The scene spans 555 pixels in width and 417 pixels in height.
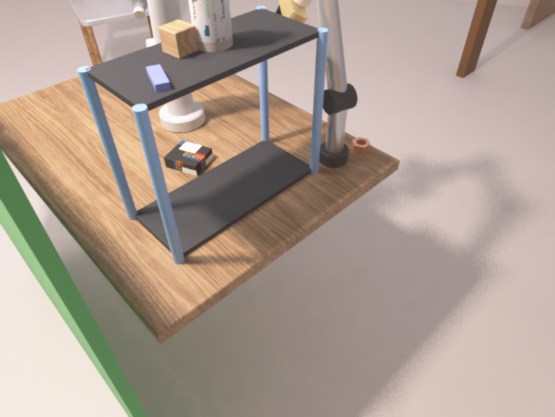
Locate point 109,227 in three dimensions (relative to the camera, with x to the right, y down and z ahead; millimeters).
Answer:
(-333, 38, 857)

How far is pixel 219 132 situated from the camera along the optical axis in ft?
3.60

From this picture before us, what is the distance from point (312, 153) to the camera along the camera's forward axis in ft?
3.08

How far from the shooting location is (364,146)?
3.315 ft

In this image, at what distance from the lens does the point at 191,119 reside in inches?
42.54

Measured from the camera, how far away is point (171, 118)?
3.548ft

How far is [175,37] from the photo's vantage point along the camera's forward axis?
659 mm

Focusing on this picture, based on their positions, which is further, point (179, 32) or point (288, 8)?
point (288, 8)

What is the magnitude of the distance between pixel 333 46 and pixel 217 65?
28.0cm

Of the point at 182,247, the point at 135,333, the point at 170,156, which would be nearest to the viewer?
the point at 182,247

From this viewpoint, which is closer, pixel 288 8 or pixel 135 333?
pixel 288 8

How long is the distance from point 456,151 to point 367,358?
120.2 cm

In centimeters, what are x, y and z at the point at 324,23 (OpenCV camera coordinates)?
(8.9, -35.0, 82.3)

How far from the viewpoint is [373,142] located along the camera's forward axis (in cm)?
212.6

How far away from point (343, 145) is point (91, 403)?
99.8 centimetres

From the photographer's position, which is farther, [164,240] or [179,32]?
[164,240]

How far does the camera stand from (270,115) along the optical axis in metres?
1.15

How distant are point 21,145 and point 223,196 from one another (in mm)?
555

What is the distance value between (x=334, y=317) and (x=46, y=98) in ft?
3.59

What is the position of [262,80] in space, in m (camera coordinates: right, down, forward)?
(-0.032, -0.277, 0.941)

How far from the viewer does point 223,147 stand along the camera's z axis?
1049 millimetres

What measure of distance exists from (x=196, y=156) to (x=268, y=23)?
33.4 cm

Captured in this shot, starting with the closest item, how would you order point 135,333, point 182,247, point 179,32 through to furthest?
point 179,32, point 182,247, point 135,333
